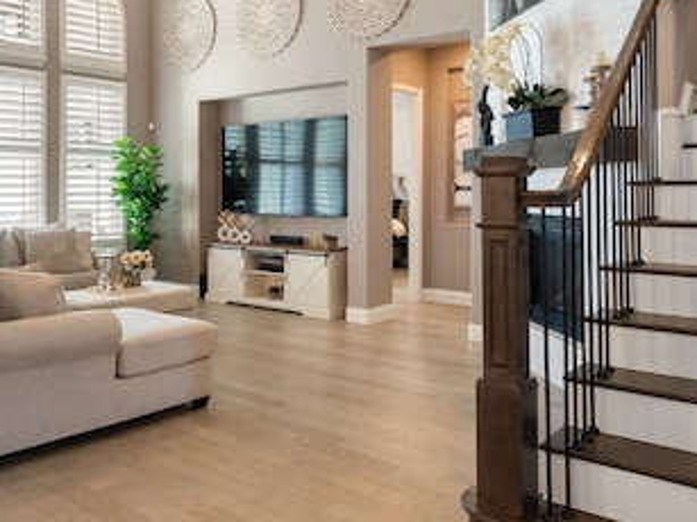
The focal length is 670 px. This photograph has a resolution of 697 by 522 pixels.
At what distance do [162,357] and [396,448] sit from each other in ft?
4.41

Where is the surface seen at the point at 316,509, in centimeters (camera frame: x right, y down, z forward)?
(-16, 100, 292)

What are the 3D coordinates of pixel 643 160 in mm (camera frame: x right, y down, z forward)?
(1454, -533, 3556)

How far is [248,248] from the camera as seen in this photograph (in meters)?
7.43

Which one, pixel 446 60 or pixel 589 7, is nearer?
pixel 589 7

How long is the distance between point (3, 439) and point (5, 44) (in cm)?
530

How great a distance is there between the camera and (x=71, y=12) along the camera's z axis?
732 centimetres

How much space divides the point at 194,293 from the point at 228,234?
131 centimetres

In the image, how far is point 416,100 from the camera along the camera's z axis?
7.77 m

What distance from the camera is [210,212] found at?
809 centimetres

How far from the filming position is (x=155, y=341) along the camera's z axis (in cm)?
371

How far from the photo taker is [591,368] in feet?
9.32

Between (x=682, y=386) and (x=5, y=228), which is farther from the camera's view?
(x=5, y=228)

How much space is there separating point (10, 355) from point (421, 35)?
15.1 feet

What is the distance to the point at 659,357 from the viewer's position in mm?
2885

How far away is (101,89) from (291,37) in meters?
2.61

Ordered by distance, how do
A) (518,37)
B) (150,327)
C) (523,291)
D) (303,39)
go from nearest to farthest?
1. (523,291)
2. (150,327)
3. (518,37)
4. (303,39)

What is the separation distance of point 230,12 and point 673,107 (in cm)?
533

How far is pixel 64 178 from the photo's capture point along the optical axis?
7.50 m

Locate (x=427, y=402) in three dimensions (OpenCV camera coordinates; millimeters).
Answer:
(452, 843, 4367)

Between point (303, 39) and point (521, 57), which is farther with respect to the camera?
point (303, 39)

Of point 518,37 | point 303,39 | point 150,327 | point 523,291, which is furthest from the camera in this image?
point 303,39

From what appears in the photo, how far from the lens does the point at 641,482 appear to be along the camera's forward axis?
2461 mm
